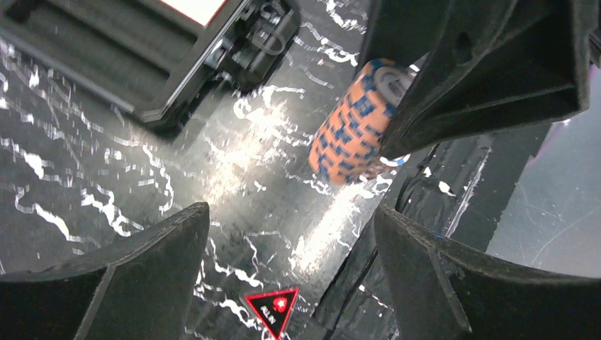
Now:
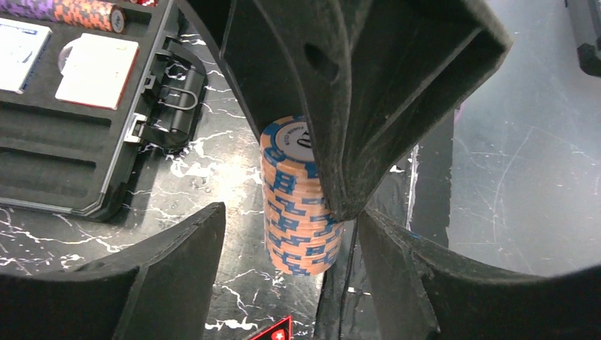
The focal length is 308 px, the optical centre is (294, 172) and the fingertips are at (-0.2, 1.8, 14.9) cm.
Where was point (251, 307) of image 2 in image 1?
[263, 267]
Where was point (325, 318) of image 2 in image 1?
[328, 304]
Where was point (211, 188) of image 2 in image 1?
[266, 139]
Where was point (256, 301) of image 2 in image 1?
[270, 263]
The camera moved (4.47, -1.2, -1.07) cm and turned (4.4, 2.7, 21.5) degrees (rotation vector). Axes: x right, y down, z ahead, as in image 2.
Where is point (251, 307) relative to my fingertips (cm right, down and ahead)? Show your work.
In image 1: (263, 267)
Lens distortion: small
Corrected for the turn = (263, 267) rotated by (-4.4, -2.7, -21.5) degrees = (290, 301)
Disparity in x = 290 − 251 = 39 px
Pixels from centre = 290 − 294 = -4 px
Depth = (focal length × move right − pixels from centre × move ahead) / disparity = (308 × 4.47 − (-4) × (-1.07)) / 39 = (1376.76 − 4.28) / 39 = 1372.48 / 39 = 35.2 cm
Right of the camera ≈ -5.1 cm
Down from the camera ≈ 15.5 cm
Offset = (right, down, depth) − fingertips = (-5.1, 15.5, 35.2) − (-0.2, 1.8, 14.9) = (-4.9, 13.7, 20.3) cm
Would closing now pinch that exact spot? no
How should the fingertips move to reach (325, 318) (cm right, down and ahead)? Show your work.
In image 1: (328, 304)
Lens distortion: small
Corrected for the turn = (328, 304) rotated by (-4.4, -2.7, -21.5) degrees = (366, 311)
Disparity in x = 366 − 325 = 41 px
Pixels from centre = 366 − 294 = 72 px
Depth = (focal length × move right − pixels from centre × move ahead) / disparity = (308 × 4.47 − 72 × (-1.07)) / 41 = (1376.76 − (-77.04)) / 41 = 1453.8 / 41 = 35.5 cm
Right of the camera = (x − centre x) × depth / focal length = (325 − 294) × 35.5 / 308 = 3.6 cm
Down from the camera = (y − centre y) × depth / focal length = (318 − 172) × 35.5 / 308 = 16.8 cm
Offset = (right, down, depth) − fingertips = (3.6, 16.8, 35.5) − (-0.2, 1.8, 14.9) = (3.8, 15.0, 20.6) cm
Would closing now pinch that exact spot? no
